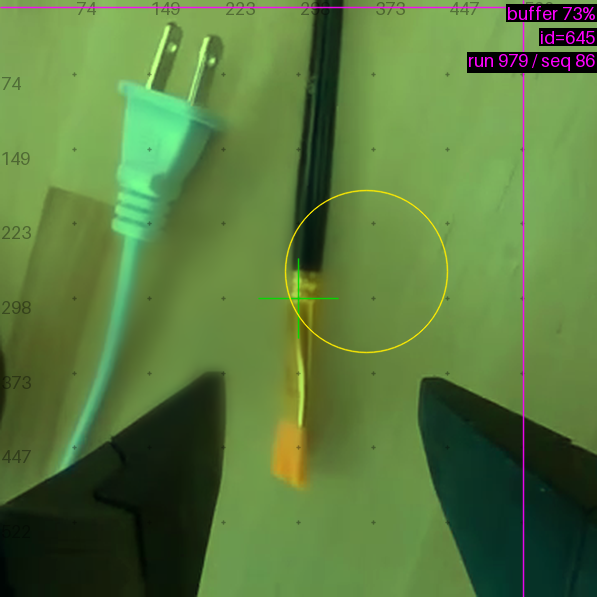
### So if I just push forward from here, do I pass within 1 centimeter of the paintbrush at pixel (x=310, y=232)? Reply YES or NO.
NO.

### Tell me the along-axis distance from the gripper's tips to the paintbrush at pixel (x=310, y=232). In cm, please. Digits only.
4.2

